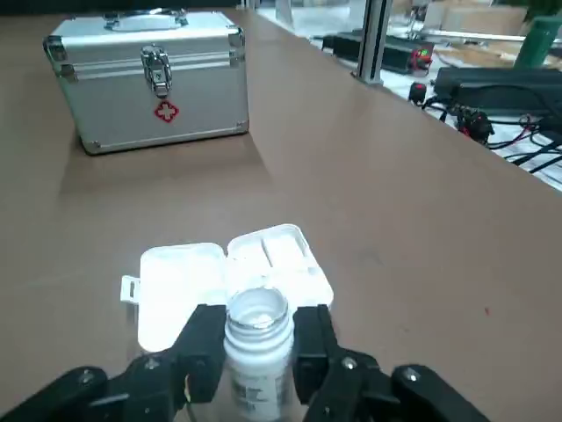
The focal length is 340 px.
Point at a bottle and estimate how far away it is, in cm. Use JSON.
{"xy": [257, 365], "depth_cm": 11.8}
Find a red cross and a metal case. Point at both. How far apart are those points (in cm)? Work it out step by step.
Red cross: pixel (165, 111), depth ~ 49.1 cm
Metal case: pixel (114, 87), depth ~ 45.0 cm
Gap in the image plane ~ 5.8 cm
Depth gap = 49.1 - 45.0 = 4.1 cm
Distance = sqrt(gap in the image plane**2 + depth gap**2) = sqrt(5.8**2 + 4.1**2) = 7.1 cm
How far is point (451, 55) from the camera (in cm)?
96.6
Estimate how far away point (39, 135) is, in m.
0.554
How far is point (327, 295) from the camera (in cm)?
27.8
